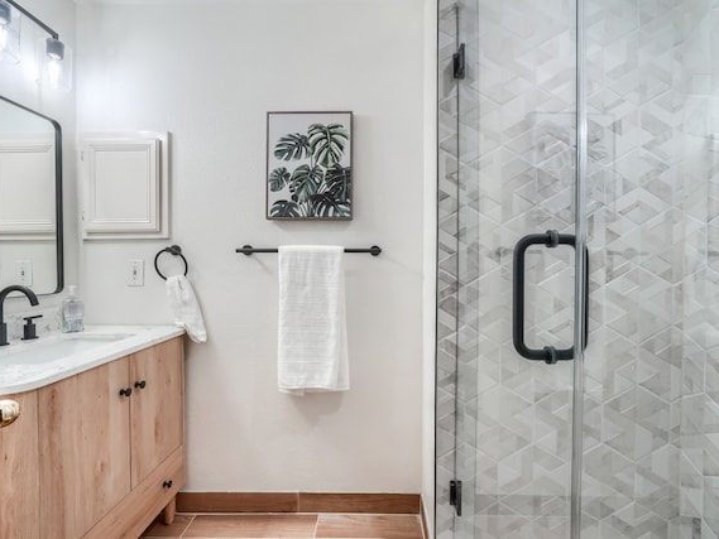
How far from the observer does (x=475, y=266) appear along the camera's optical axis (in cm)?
136

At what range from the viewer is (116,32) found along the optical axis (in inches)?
77.3

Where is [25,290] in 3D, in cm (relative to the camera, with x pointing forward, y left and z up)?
(144, 109, -7)

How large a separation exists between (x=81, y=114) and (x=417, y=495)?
2.30 m

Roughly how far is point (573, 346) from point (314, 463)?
1.40 metres

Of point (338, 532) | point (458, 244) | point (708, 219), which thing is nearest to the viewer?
point (708, 219)

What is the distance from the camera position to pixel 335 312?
6.04 feet

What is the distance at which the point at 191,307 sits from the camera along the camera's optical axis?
75.7 inches

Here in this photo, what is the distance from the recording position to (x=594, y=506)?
0.90 meters

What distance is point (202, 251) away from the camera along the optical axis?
1972mm

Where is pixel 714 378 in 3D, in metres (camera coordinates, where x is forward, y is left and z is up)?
(0.73, -0.61, -0.19)

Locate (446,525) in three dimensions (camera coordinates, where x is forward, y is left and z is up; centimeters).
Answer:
(152, -31, -90)

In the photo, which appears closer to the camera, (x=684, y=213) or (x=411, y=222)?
(x=684, y=213)

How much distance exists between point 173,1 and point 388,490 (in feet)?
7.87

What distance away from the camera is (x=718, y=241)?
2.33 ft

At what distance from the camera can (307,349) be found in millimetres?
1853

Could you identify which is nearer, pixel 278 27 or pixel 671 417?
pixel 671 417

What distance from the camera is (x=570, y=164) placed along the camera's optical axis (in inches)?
38.0

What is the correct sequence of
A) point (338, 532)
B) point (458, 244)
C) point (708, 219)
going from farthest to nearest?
point (338, 532), point (458, 244), point (708, 219)

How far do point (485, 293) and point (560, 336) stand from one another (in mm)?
315

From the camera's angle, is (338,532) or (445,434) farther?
(338,532)

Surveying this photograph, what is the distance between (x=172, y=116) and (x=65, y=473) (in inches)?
57.9

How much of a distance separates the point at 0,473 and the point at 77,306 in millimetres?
939
